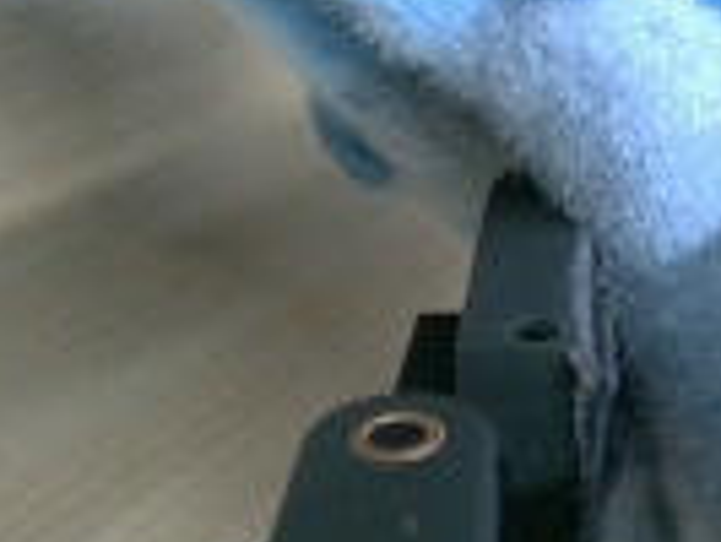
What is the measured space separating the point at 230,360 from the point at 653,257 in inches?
3.09

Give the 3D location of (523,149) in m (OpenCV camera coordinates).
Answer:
(0.013, -0.010, 0.092)

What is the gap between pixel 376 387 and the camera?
169 millimetres

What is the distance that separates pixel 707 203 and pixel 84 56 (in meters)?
0.095

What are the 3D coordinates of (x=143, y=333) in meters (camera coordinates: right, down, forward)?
(-0.025, 0.007, 0.150)

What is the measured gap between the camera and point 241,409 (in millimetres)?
155

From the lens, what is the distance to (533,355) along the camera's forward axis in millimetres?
73

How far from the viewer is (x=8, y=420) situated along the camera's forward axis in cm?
13.7

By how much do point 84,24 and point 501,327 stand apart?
10.2 cm

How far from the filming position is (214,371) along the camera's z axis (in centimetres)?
15.4

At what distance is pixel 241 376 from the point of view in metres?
0.156

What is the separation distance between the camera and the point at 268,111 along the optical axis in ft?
0.576

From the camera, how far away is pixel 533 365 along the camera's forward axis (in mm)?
73

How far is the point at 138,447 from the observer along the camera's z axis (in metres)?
0.144

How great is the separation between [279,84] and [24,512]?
0.236 feet

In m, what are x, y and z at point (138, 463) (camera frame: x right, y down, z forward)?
(-0.024, 0.022, 0.144)

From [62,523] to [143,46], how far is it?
2.52 inches

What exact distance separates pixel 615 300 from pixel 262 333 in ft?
0.254
